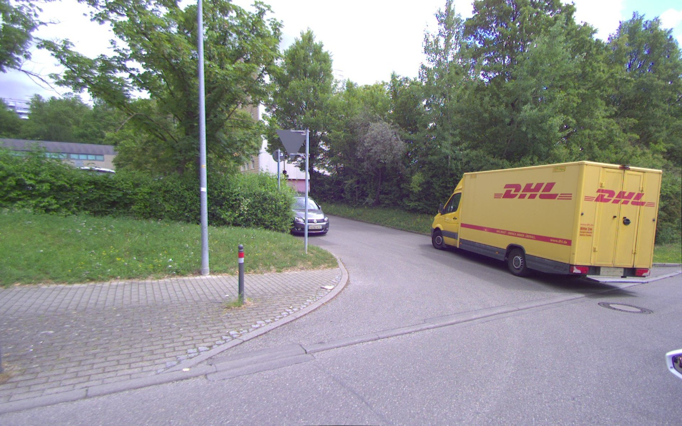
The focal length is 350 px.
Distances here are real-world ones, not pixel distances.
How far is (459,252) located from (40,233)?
36.9 feet

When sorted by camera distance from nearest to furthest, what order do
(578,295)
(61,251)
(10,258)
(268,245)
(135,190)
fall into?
(10,258) → (61,251) → (578,295) → (268,245) → (135,190)

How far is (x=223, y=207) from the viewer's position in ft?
35.9

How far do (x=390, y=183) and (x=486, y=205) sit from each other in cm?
1184

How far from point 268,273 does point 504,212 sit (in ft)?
20.8

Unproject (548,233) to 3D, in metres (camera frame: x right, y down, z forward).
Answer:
(4.60, 0.39, 7.82)

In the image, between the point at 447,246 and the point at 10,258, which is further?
the point at 447,246

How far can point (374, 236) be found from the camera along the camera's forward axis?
14387 millimetres

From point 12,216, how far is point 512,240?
11794 mm

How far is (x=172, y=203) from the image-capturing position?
10178mm

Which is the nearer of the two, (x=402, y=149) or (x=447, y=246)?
(x=447, y=246)

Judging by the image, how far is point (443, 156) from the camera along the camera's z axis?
18850mm

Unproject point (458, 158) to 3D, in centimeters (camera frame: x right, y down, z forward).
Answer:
(588, -283, 1795)

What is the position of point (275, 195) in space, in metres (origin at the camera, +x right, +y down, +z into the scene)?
(-2.27, -0.63, 11.73)

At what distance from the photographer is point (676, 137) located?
68.2 ft

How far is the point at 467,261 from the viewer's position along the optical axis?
34.0ft

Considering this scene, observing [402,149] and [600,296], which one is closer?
[600,296]

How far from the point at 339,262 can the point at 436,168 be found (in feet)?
36.8

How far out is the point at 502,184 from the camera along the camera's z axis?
374 inches

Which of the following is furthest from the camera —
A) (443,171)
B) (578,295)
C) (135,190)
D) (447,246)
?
(443,171)

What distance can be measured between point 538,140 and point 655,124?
12.3 metres

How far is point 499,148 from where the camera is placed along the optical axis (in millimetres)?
17395

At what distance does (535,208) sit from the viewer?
8.30m
